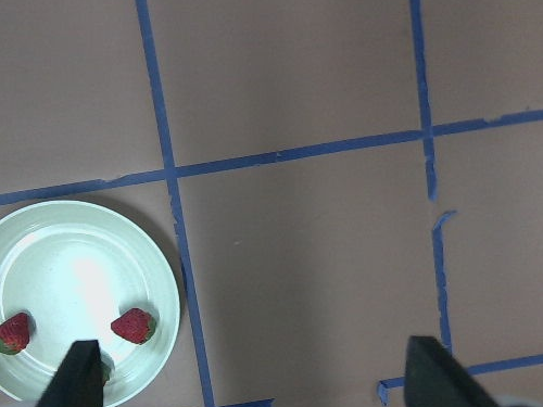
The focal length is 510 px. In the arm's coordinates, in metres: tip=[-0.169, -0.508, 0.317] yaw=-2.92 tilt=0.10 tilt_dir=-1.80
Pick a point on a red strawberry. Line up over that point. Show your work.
Red strawberry: pixel (136, 325)
Where the gripper would land: (222, 230)
Offset right in the image ≈ -0.079 m
Offset up in the image ≈ -0.081 m
Image right, in the arm's axes = (cos(yaw), sin(yaw)) = (cos(-2.92), sin(-2.92)) = (-0.976, -0.220)
Image up, in the arm's axes = (-sin(yaw), cos(yaw)) = (0.220, -0.976)
Move = offset right × image right + offset up × image up = -0.079 × (-0.976, -0.220) + (-0.081) × (0.220, -0.976) = (0.059, 0.096) m
New position = tip + move = (-0.169, -0.508) + (0.059, 0.096) = (-0.110, -0.412) m
Distance to move = √(0.059² + 0.096²) = 0.113 m
Lined up before moving (within 0.02 m)? 0.113 ≥ 0.02, so no
